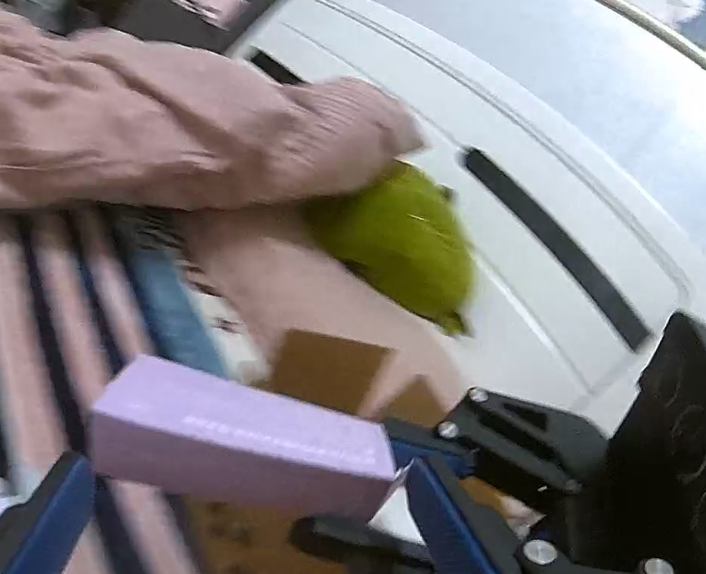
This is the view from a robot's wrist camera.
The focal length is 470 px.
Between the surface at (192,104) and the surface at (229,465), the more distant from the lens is the surface at (192,104).
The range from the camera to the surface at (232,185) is 60.5 cm.
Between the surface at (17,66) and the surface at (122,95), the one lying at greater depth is the surface at (122,95).
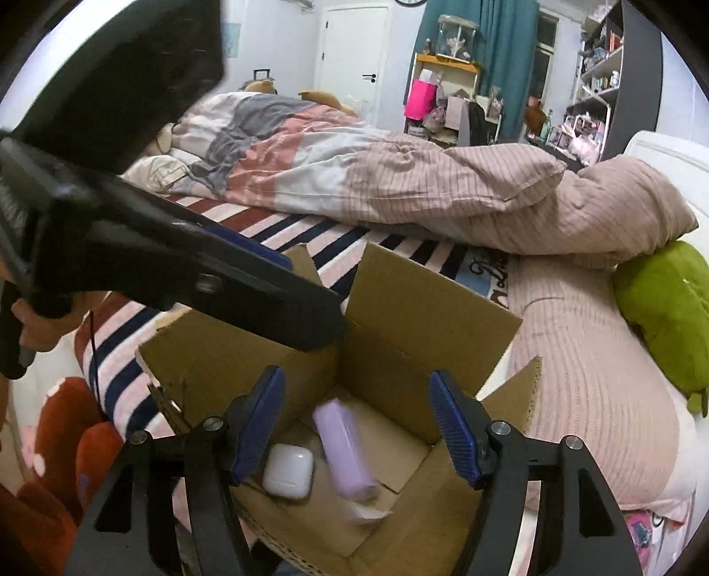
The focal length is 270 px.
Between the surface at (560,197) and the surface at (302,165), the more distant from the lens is the surface at (302,165).
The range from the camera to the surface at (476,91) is 176.5 cm.
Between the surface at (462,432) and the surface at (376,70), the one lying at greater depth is the surface at (376,70).
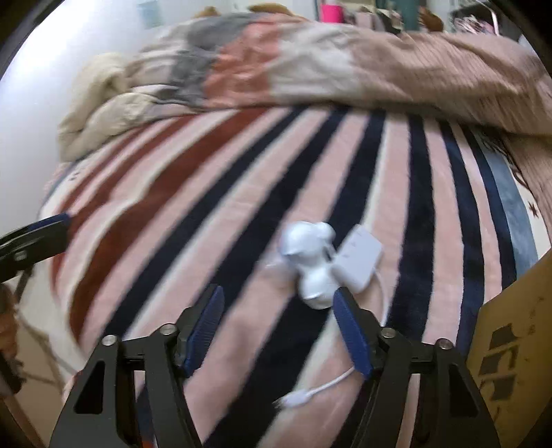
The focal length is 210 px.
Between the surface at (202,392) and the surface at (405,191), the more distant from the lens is the surface at (405,191).
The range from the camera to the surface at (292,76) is 29.9 cm.
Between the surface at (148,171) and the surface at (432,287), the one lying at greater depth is the surface at (148,171).
